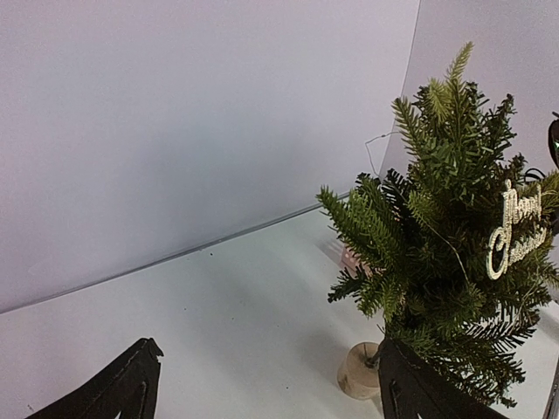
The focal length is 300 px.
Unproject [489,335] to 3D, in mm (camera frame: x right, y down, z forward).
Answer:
(202, 122, 207)

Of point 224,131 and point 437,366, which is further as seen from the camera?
point 224,131

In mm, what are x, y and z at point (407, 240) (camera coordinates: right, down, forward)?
(99, 26, 201)

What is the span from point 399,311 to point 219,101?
41.0 centimetres

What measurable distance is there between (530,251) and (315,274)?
1.388ft

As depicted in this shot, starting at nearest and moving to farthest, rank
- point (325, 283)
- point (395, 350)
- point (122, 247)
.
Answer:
point (395, 350)
point (122, 247)
point (325, 283)

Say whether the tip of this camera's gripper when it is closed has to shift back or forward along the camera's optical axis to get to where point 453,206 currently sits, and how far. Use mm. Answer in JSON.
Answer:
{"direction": "forward", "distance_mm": 82}

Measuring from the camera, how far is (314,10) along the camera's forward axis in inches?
19.07

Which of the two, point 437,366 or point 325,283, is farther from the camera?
point 325,283

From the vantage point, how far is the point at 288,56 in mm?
508

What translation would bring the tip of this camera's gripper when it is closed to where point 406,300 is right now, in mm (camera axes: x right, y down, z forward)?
(107, 23, 118)

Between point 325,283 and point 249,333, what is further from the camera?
point 325,283

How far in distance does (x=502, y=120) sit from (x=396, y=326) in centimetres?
18.2

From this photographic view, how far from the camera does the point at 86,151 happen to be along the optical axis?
1.216 ft

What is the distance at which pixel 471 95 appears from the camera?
15.6 cm

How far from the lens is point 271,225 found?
0.677 m

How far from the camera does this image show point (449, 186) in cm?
16.1

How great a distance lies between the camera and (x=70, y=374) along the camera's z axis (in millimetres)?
311

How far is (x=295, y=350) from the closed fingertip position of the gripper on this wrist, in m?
0.363

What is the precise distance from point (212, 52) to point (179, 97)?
3.44 inches

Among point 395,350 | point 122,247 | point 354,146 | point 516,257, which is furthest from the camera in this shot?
point 354,146

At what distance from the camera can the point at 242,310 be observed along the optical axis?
46.8 cm

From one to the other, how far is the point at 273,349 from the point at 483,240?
35.5cm

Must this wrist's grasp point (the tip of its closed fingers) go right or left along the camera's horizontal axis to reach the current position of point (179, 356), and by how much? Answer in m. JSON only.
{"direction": "left", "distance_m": 0.133}

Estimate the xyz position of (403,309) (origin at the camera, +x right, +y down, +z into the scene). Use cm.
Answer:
(10.7, 8.5, 21.7)

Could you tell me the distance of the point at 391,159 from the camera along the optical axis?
906mm

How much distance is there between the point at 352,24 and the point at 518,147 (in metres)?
0.523
